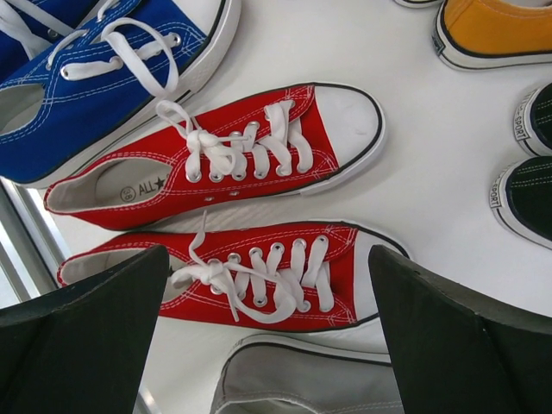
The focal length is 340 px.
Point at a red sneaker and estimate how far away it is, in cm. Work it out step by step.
Location: (302, 138)
Edges: (56, 182), (383, 119)
Apparent size = √((383 − 56)² + (182 − 119)²) = 333 px
Actual size ≈ 23.3 cm
Depth = focal length × actual size ÷ apparent size = 340 × 23.3 ÷ 333 = 23.8 cm
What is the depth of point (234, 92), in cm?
30.1
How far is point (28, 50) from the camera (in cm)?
26.1
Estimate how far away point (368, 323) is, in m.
0.25
